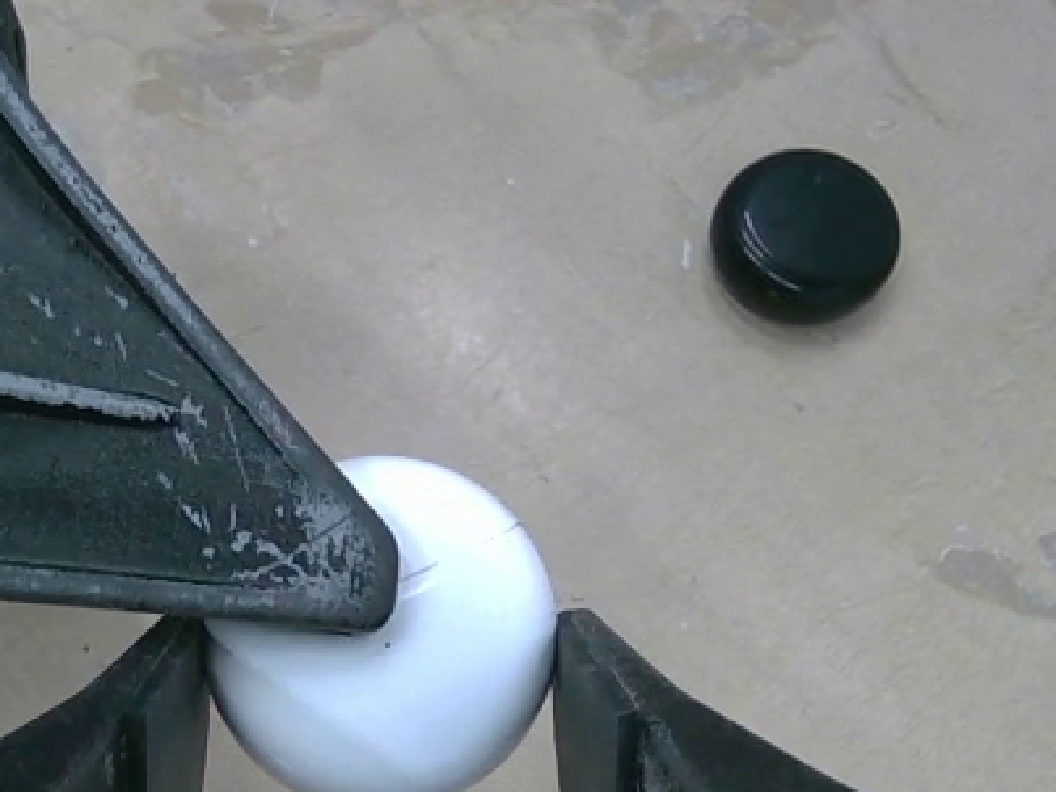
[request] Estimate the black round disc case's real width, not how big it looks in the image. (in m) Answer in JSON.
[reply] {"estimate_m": 0.048}
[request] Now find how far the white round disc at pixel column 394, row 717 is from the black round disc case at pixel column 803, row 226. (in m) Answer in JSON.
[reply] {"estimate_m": 0.202}
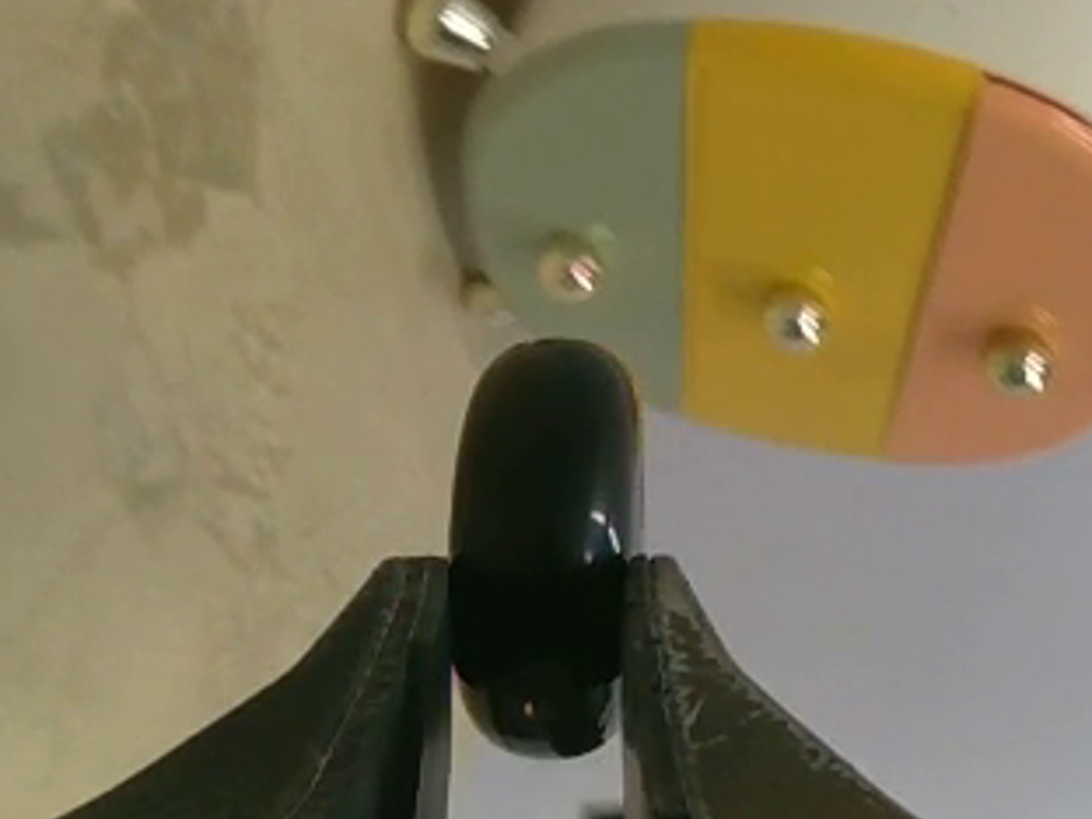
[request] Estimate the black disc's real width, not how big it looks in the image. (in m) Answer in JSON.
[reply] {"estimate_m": 0.019}
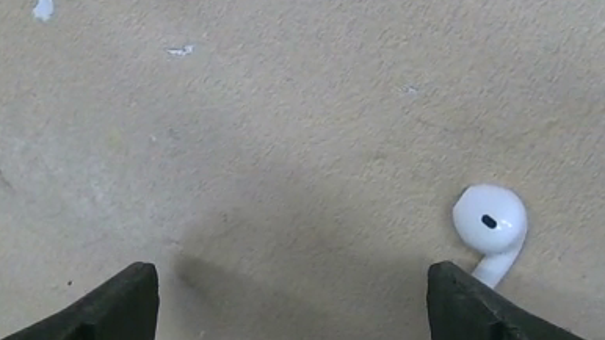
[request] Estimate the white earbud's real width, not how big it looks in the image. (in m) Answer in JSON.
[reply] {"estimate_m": 0.014}
